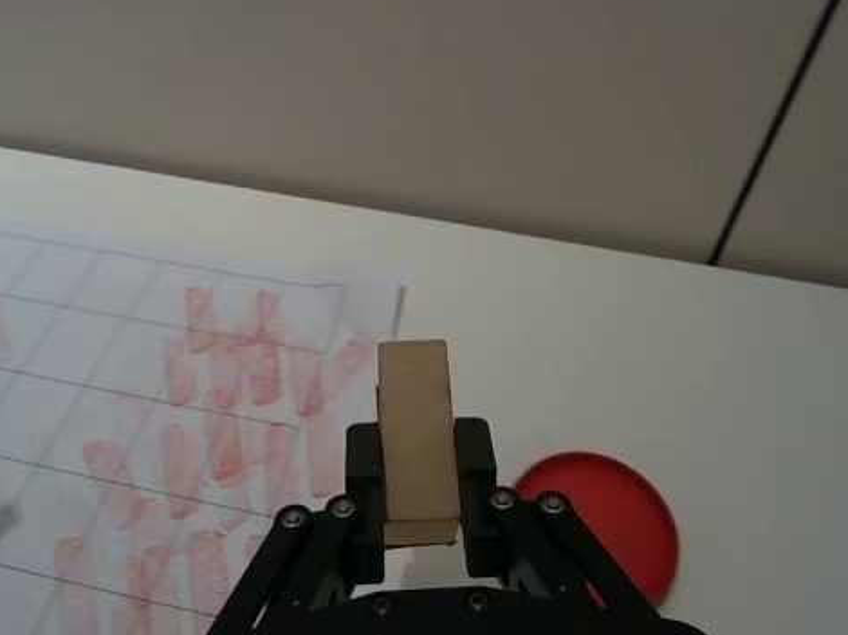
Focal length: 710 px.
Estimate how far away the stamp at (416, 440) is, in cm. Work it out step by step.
Actual span ~ 4.7 cm
Endpoints: (410, 342), (423, 545)
Apparent span = sqrt((423 - 410)**2 + (545 - 342)**2) = 203 px
Depth = focal length * actual span / apparent span = 710 * 4.7 / 203 = 16.4 cm
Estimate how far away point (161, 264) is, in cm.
36.3
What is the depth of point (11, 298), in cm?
34.6
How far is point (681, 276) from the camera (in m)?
0.37
